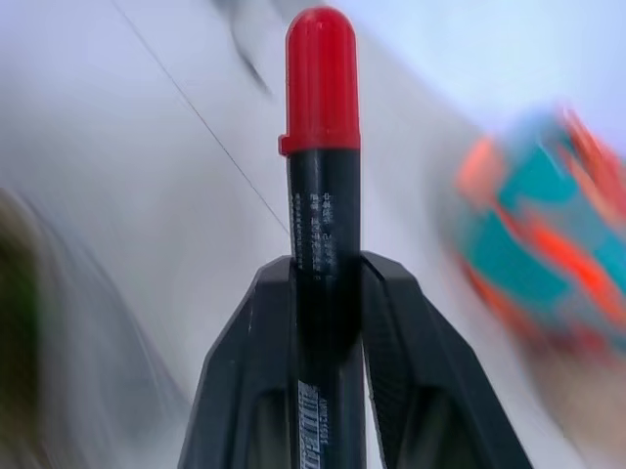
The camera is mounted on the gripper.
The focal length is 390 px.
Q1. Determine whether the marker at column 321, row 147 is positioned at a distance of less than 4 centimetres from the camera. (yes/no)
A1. No.

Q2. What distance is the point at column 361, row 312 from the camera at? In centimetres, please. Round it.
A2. 9 centimetres.

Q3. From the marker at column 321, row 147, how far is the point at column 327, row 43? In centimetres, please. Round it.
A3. 2 centimetres.

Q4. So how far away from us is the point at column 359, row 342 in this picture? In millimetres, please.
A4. 94 millimetres.

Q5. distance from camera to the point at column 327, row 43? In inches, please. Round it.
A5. 3 inches.

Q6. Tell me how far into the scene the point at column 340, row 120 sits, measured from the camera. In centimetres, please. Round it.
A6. 9 centimetres.

